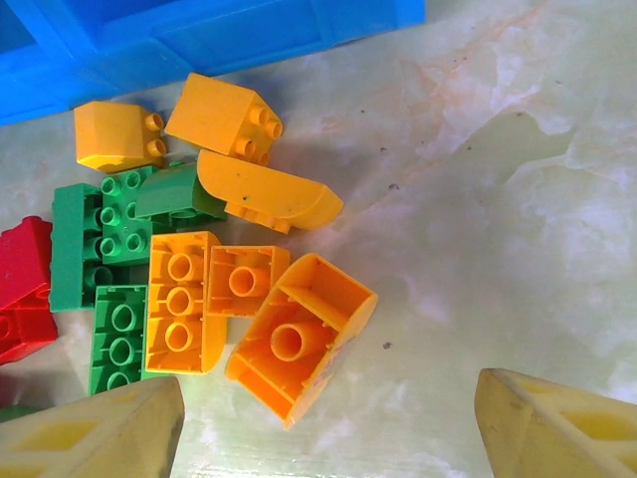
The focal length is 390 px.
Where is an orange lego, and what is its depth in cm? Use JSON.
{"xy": [315, 311], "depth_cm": 13.9}
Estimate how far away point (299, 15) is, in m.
0.156
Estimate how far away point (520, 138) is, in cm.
16.7
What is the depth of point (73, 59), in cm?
17.6
